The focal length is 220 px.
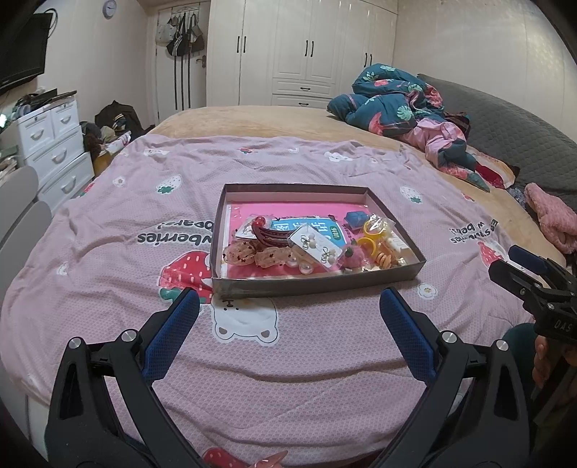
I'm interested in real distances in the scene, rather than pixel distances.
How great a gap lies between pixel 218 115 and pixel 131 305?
1.24 metres

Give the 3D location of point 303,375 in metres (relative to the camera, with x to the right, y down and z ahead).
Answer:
(0.016, 0.145, 0.185)

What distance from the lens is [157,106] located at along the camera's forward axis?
2.51m

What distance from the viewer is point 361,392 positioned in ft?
0.57

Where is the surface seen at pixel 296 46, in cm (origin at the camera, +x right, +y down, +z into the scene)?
(10.6, -214.6, 194.0)

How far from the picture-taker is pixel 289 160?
581 mm

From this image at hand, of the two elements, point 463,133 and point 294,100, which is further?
point 294,100

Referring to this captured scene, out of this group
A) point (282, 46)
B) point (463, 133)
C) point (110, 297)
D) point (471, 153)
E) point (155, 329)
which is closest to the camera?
point (155, 329)

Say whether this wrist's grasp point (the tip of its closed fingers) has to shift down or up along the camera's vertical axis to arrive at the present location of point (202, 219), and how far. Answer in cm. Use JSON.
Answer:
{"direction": "up", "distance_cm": 5.2}

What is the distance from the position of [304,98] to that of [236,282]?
2748mm

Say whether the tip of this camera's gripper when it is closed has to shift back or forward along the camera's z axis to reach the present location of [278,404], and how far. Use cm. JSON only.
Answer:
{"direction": "forward", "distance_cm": 3.0}

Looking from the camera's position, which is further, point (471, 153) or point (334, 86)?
point (334, 86)

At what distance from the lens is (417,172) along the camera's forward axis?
649mm

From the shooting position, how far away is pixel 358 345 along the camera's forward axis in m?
0.22

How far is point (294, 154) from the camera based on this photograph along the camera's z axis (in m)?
0.62

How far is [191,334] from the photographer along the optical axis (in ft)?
0.67

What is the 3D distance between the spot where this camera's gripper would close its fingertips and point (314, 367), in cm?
12.6

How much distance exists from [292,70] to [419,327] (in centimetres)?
282.6

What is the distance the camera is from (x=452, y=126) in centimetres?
75.9

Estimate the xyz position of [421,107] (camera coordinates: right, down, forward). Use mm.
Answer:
(819, -748, 1030)

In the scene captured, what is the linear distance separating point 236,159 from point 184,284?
0.38 m

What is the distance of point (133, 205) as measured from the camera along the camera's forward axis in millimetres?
361

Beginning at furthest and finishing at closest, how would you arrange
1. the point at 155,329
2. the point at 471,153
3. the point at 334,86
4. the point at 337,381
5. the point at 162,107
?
the point at 162,107
the point at 334,86
the point at 471,153
the point at 337,381
the point at 155,329

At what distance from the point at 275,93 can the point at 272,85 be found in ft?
0.34

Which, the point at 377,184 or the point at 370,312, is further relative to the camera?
the point at 377,184

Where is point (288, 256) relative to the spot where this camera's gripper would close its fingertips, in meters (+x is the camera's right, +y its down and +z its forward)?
(0.001, -0.002, 0.141)

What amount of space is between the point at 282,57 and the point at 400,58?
1554mm
